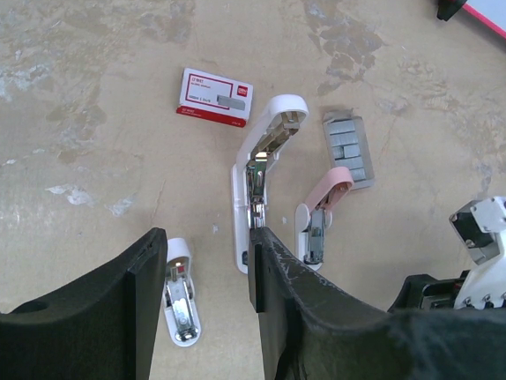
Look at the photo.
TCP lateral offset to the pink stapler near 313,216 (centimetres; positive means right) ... 8.6
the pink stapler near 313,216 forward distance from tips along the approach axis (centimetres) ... 13.2
